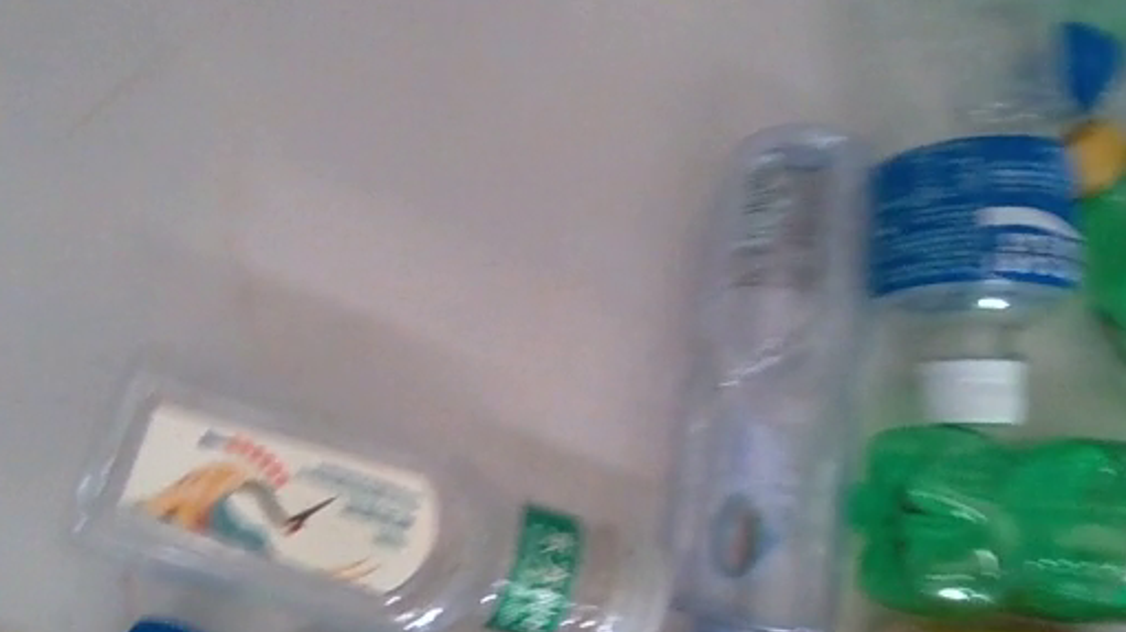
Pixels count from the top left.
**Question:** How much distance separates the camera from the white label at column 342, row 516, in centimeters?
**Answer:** 22.2 cm.

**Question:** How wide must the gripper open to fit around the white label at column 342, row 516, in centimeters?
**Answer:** 3.0 cm.

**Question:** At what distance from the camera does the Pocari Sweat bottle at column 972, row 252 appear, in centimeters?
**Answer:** 26.3 cm.

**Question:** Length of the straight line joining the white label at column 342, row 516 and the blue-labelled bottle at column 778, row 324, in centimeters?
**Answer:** 13.6 cm.

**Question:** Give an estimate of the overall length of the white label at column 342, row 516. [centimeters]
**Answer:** 7.7 cm.

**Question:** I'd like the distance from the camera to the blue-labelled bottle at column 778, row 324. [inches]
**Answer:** 10.1 in.

